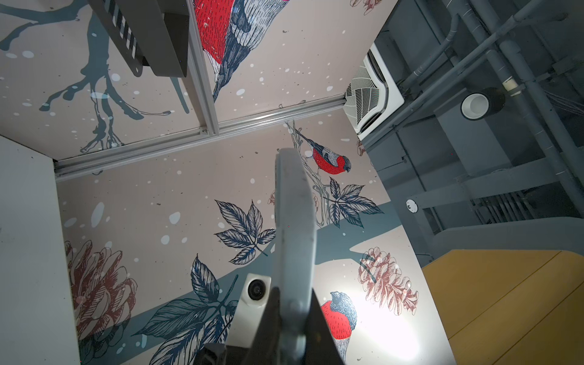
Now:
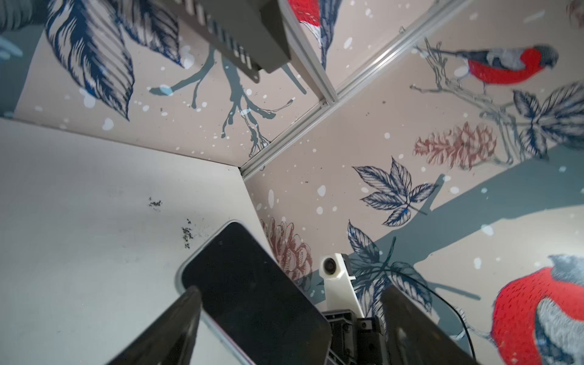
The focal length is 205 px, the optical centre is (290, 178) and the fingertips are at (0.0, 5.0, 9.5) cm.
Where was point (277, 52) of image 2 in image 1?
[173, 61]
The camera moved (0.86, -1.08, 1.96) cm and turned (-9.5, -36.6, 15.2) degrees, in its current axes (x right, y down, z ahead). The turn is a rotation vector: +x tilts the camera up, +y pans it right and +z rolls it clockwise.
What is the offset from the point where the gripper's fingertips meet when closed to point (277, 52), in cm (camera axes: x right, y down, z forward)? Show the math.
Same point in image 1: (173, 61)
Lens distortion: small
With the camera's turn undone = (173, 61) rotated by (9.5, 36.6, -15.2) degrees = (282, 53)
Parallax in x = 282 - 277 = 5 px, too small to triangulate
Depth by eye ~ 26.0 cm
Right of the camera ~ -1.6 cm
Down from the camera ~ -14.9 cm
Offset = (right, down, depth) - fingertips = (-1.6, -14.9, 26.0) - (0.0, 5.0, 9.5) = (-1.6, -19.9, 16.5) cm
Between the fingers? no
